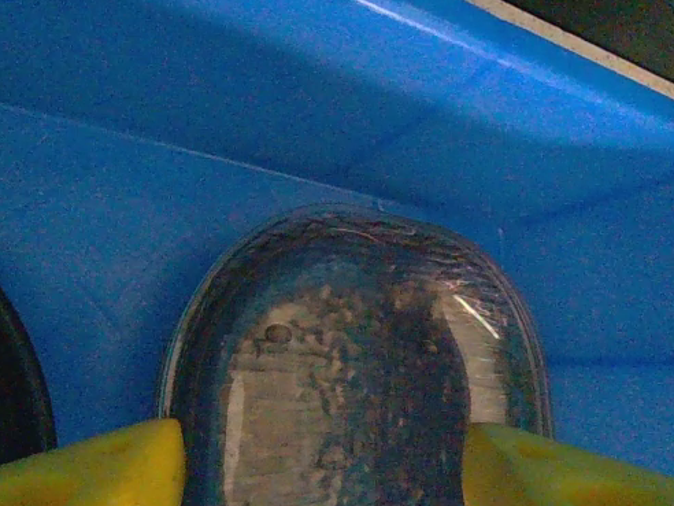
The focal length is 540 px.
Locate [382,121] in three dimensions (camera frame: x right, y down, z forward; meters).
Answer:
(0.013, -0.037, 0.151)

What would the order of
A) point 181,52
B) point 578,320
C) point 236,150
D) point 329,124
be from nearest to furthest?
point 181,52 → point 329,124 → point 236,150 → point 578,320

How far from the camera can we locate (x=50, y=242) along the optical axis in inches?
6.04

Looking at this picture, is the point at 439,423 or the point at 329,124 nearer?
the point at 329,124

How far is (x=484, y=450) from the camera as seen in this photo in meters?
0.081

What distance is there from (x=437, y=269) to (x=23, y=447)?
0.432 ft

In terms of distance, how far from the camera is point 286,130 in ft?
0.522

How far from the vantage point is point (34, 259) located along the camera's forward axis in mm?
151

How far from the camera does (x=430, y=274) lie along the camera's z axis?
186 mm

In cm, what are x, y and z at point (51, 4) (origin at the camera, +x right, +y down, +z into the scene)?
(-6.0, -5.2, 10.9)

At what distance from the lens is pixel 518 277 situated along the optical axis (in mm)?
223

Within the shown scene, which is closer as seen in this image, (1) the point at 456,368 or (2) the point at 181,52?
(2) the point at 181,52

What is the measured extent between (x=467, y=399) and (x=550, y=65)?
0.377ft

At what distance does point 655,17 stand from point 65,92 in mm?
296

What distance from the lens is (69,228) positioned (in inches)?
6.16

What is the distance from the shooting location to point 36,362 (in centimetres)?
11.5

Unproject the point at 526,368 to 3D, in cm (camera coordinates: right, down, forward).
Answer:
(6.9, 4.2, 19.7)

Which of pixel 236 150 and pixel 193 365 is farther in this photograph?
pixel 236 150

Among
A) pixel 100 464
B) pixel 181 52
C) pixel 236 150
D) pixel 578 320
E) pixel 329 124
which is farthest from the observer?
pixel 578 320

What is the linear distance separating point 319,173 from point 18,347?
110mm

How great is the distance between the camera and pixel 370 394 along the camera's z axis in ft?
0.589

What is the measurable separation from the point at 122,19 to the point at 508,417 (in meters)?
0.173
